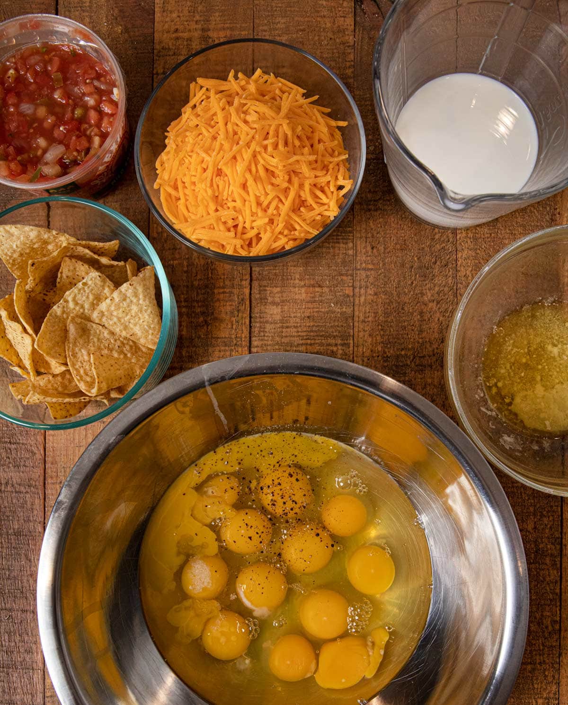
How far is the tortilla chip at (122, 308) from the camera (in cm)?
56.1
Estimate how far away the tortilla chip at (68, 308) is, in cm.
55.9
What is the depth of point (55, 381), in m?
0.56
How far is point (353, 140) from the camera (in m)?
0.58
